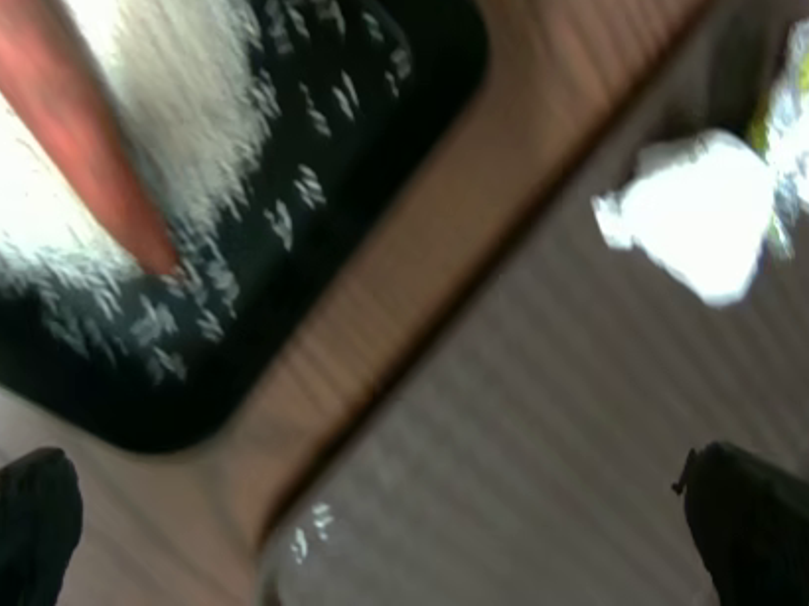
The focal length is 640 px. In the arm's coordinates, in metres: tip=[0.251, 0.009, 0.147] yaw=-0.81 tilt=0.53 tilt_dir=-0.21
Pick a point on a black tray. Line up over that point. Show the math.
Black tray: at (156, 417)
Where the gripper would land: (190, 279)
Offset right in the picture ≈ -0.014 m
Offset up in the picture ≈ -0.050 m
Picture right, in the arm's axes = (cos(yaw), sin(yaw)) = (cos(-0.81), sin(-0.81)) = (0.689, -0.724)
Picture up, in the arm's axes = (-sin(yaw), cos(yaw)) = (0.724, 0.689)
Move = offset right · picture right + offset up · picture up = -0.014 · (0.689, -0.724) + (-0.050) · (0.724, 0.689) = (-0.046, -0.024) m
Target = tip + move = (0.251, 0.009) + (-0.046, -0.024) = (0.205, -0.015) m
Length of the move = √((-0.046)² + (-0.024)²) = 0.052 m
Lined up to begin with (within 0.02 m)? 0.052 ≥ 0.02, so no
